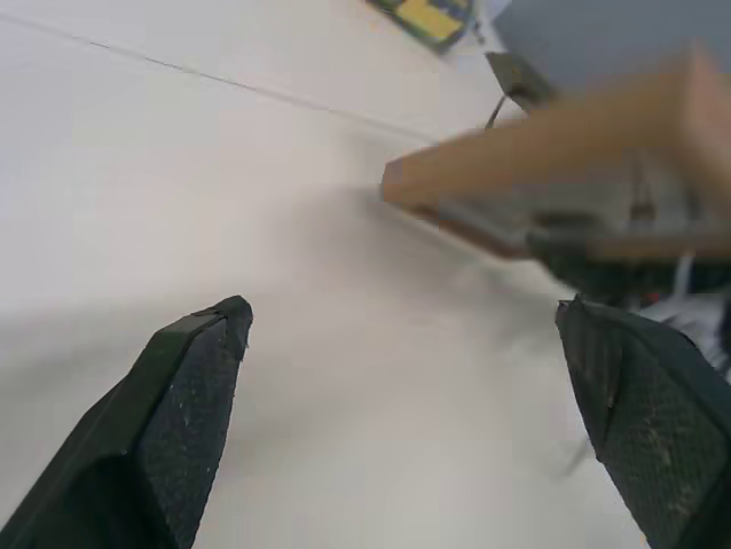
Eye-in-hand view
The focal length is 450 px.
Which is more close to camera, the spot at (199, 92) or the spot at (659, 438)?
The spot at (659, 438).

Which of the two, the spot at (581, 404) or the spot at (213, 79), is further from the camera?
The spot at (213, 79).

Report the depth value at the spot at (638, 322). [cm] No need to be exact.
Around 8 centimetres.

Depth of the spot at (634, 429) from the viewer (cm)? No need to be exact.
Around 7 centimetres.

Let me check the distance from the spot at (211, 423) to the spot at (659, 438). [cm] No need to be exact.
Around 7 centimetres.

Checking: how far is the spot at (211, 423) from my camera right now (cm)? No need to be exact.
Around 8 centimetres.

